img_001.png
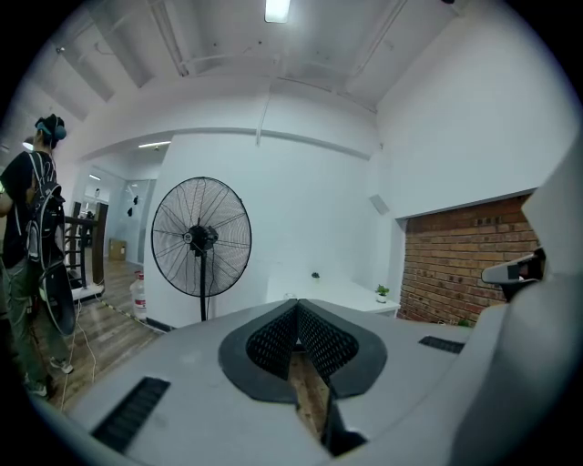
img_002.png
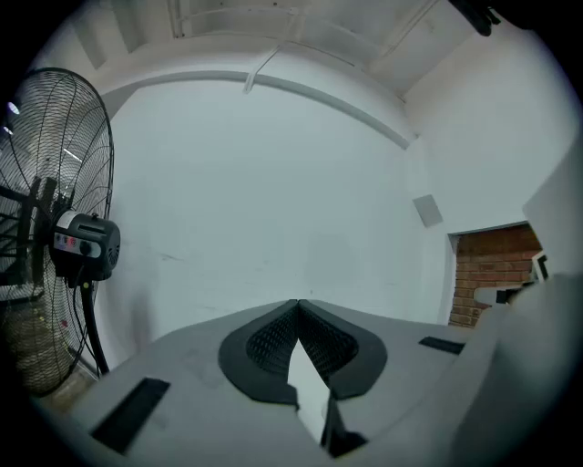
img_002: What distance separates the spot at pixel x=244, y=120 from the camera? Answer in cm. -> 53.0 centimetres.
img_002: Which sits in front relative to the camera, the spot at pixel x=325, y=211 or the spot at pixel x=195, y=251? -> The spot at pixel x=195, y=251.
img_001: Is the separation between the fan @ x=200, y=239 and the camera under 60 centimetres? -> No.
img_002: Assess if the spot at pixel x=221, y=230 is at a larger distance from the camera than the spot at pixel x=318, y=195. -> No.
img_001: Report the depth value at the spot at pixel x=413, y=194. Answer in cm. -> 97.8 centimetres.
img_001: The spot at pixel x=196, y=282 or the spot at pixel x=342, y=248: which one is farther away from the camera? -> The spot at pixel x=342, y=248.
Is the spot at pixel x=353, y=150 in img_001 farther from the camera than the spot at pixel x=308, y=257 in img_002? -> Yes.
